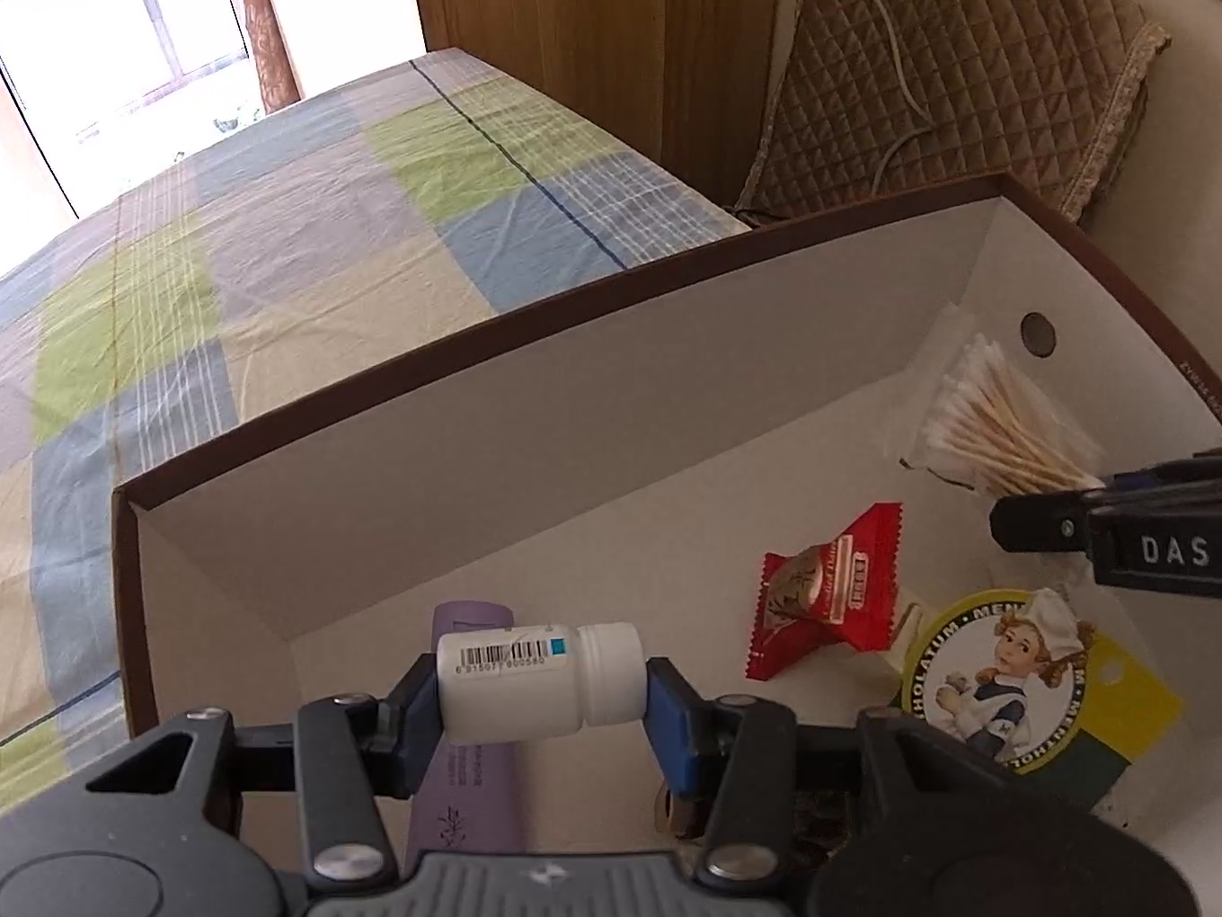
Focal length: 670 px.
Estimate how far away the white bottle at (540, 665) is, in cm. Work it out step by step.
Actual size ≈ 2.4 cm
Endpoints: (537, 626), (547, 736)
Size in pixels = √((547 − 537)² + (736 − 626)²) = 110 px
Depth = focal length × actual size ÷ size in pixels = 670 × 2.4 ÷ 110 = 14.6 cm
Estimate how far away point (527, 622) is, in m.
0.245
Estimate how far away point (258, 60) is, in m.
1.024
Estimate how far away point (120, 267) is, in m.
0.403
